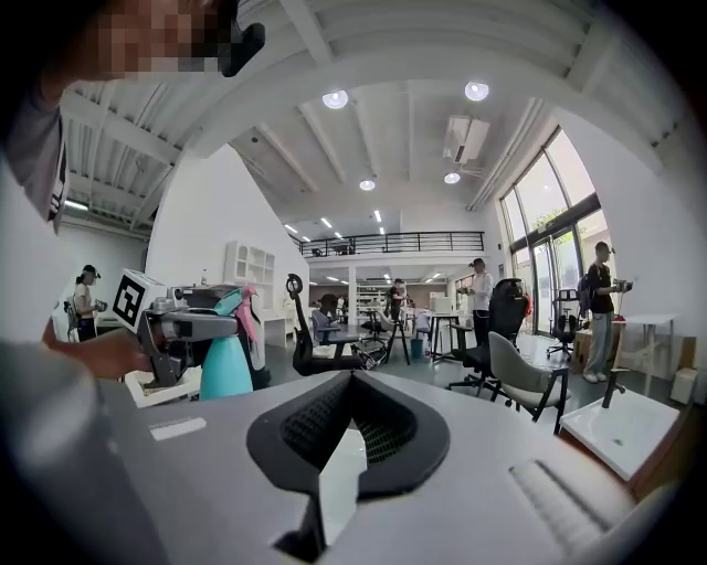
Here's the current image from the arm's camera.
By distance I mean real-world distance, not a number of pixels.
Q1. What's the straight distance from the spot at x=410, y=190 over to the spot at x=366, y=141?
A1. About 2.67 m.

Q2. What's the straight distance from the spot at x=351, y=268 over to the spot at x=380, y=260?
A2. About 1.11 m.

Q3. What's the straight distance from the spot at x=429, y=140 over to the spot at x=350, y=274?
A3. About 5.16 m.

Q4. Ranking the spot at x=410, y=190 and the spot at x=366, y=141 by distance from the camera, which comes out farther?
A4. The spot at x=410, y=190.

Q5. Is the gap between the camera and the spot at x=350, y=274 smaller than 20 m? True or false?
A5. True.

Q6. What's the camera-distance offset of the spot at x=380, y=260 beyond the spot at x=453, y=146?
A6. About 2.87 m.

